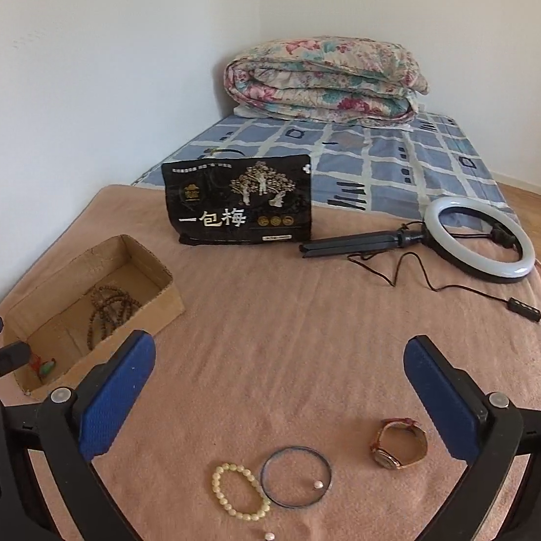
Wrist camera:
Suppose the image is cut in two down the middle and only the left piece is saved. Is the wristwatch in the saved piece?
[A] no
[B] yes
[A] no
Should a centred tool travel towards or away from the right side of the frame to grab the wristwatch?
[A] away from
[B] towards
[B] towards
